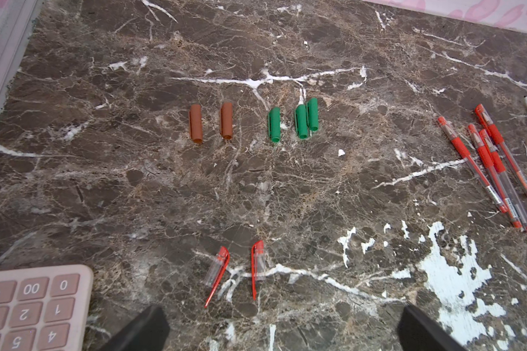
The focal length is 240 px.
* **the calculator at <14, 314> approach depth from the gripper tips:** 0.061 m
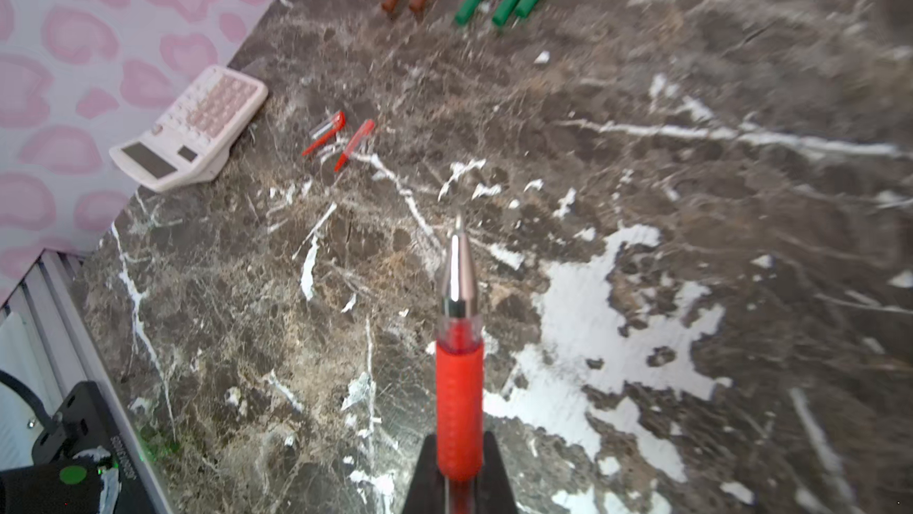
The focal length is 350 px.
* **the red pen at <365, 130> approach depth from the gripper tips:** 0.247 m
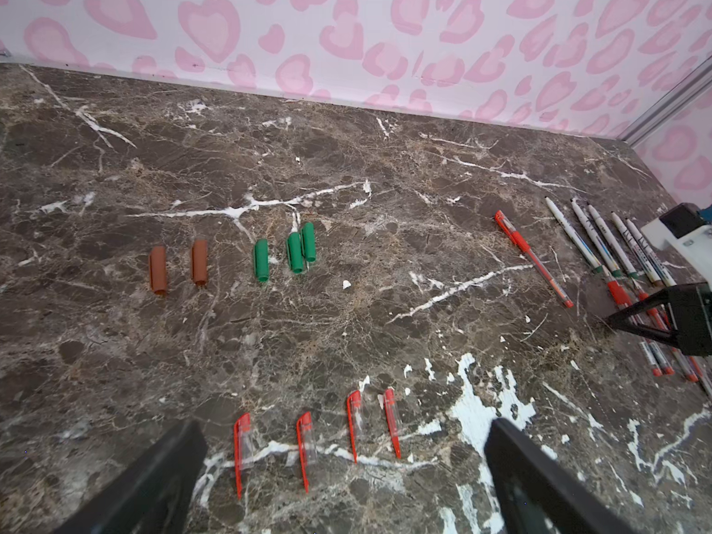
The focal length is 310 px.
* **the red pen at <500, 219> approach depth from the gripper tips:** 0.354 m
